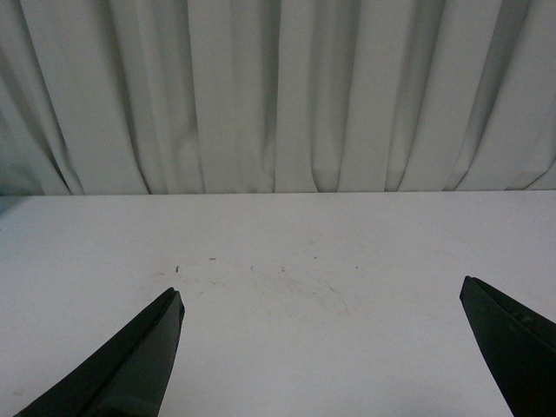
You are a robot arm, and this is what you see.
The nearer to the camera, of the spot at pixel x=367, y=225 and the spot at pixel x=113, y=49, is the spot at pixel x=113, y=49.
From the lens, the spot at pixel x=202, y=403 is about 0.339 meters away.
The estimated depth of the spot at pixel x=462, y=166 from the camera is 0.652 meters.
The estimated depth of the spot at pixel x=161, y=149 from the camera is 0.619 meters.
